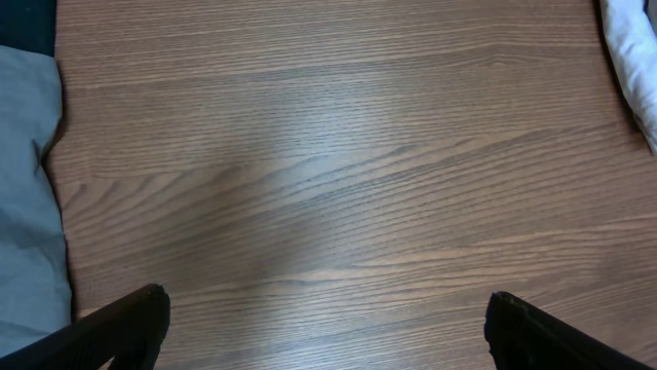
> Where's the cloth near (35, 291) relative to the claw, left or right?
left
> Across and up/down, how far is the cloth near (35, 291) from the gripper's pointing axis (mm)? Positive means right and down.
(-259, 138)
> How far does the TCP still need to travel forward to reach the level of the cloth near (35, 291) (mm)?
148
